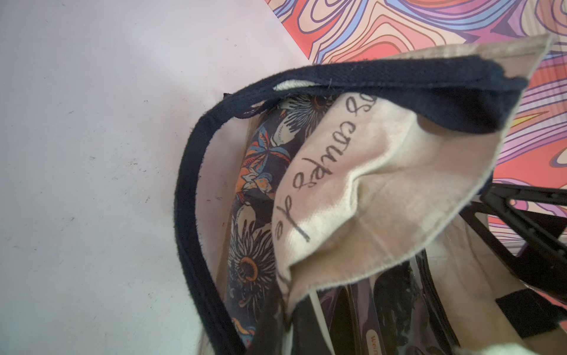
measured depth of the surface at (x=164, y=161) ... 18.8 cm.
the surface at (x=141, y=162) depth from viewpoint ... 17.6 cm.
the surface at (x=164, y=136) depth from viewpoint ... 19.5 cm.
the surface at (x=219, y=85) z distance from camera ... 26.1 cm.
